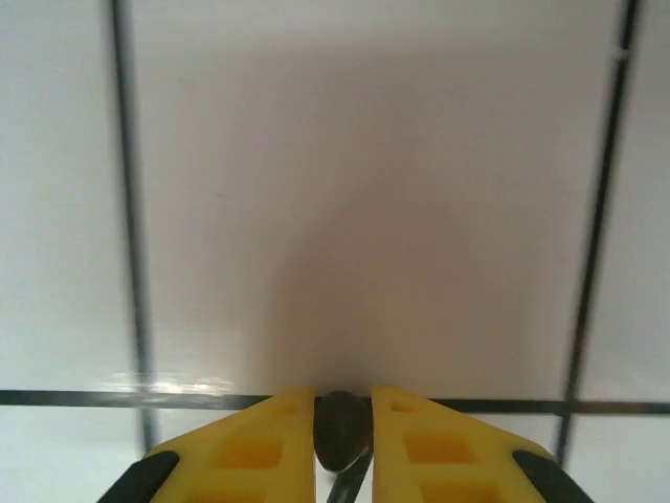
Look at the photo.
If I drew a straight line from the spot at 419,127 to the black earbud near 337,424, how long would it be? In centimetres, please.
Approximately 6.3 cm
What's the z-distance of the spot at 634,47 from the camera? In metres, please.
Approximately 0.079 m
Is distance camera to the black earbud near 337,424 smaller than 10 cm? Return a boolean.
True
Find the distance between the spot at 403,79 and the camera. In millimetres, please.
Approximately 80 mm
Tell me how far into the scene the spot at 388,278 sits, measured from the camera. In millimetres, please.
Approximately 89 mm
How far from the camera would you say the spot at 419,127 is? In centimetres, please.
Approximately 8.2 cm
